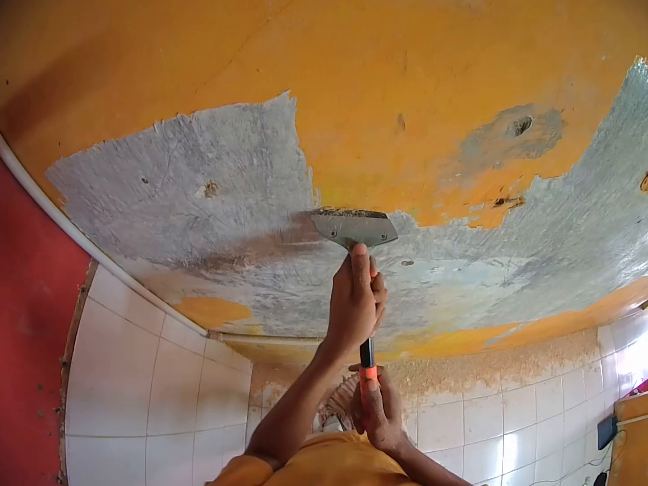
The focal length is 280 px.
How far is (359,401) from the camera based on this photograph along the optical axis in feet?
1.140

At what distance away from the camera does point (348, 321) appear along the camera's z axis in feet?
1.006

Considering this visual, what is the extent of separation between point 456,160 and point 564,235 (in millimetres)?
314

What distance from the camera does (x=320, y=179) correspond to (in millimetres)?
293

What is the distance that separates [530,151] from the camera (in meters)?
0.223

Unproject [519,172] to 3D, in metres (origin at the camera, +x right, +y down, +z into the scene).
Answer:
(0.225, -0.083, 0.252)

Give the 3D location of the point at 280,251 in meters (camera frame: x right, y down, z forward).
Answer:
(-0.068, 0.013, 0.425)

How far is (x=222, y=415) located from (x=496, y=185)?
1323 mm

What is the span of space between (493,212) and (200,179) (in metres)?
0.371

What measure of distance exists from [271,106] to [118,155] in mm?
199

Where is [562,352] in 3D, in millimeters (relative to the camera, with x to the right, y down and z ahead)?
(1785, 805, 1339)

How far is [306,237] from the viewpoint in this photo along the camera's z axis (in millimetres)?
392

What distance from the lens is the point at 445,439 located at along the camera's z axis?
1.175m

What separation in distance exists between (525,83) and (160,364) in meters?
0.948

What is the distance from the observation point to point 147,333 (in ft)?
2.033

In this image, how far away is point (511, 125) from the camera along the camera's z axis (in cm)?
20.2

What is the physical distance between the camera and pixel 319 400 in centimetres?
32.6

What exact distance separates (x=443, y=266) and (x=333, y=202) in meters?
0.253
